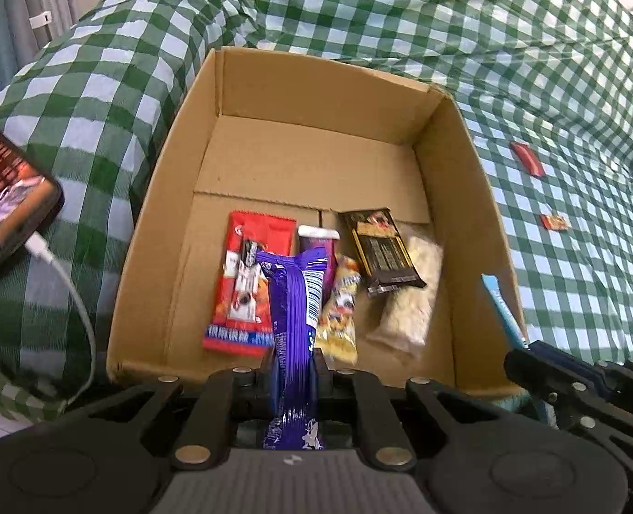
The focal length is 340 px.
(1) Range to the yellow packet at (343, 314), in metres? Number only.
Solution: 0.258
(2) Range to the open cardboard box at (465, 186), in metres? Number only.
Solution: 0.316
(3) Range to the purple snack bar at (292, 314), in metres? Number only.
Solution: 0.144
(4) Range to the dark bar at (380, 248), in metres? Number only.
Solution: 0.302
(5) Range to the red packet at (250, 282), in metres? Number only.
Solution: 0.283
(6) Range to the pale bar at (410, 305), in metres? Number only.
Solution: 0.286
